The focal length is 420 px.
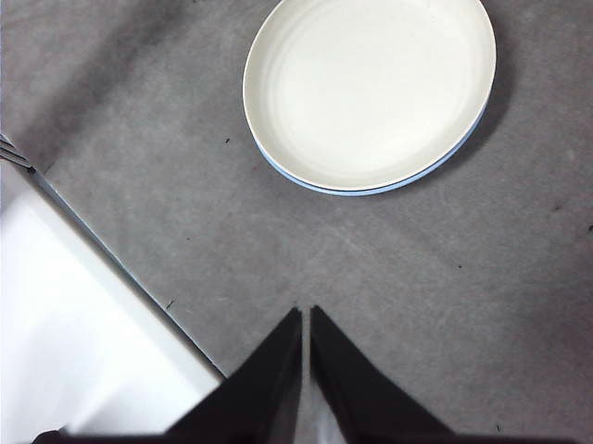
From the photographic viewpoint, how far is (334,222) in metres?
0.342

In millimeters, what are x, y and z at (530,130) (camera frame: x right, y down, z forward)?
(169, -67, 313)

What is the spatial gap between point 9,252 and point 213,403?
0.455 meters

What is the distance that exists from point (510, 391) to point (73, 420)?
346 mm

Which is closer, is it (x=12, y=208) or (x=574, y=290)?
(x=574, y=290)

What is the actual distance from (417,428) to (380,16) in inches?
14.77

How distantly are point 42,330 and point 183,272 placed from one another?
0.152m

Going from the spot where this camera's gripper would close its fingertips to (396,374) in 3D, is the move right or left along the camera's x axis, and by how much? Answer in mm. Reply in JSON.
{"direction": "right", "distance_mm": 64}

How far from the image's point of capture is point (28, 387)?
378 millimetres

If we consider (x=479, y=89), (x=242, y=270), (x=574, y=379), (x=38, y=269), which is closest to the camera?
(x=574, y=379)

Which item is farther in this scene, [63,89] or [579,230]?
[63,89]

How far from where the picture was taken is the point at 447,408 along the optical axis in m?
0.282

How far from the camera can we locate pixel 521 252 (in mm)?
293

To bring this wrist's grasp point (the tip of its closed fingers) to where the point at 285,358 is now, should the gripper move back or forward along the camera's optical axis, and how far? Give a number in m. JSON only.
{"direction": "back", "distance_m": 0.033}

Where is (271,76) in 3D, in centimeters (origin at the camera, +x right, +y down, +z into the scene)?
(-3.0, -13.2, 38.2)

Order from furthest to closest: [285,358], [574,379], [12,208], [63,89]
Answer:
[63,89] > [12,208] > [574,379] > [285,358]

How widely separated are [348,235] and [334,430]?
0.251 meters

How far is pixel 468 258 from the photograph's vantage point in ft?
0.992

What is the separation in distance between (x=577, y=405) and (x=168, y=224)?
0.341 m

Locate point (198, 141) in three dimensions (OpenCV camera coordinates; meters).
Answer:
(-0.101, -0.077, 0.402)

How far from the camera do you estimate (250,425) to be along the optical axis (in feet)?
0.224

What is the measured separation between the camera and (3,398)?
0.383 meters

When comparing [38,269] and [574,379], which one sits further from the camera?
[38,269]

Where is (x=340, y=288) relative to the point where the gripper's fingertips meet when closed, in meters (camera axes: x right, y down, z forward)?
(0.028, 0.023, 0.202)

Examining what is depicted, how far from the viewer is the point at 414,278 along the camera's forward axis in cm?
31.0

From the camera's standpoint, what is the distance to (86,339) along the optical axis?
375mm

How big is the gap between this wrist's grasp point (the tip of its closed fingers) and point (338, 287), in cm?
20.5
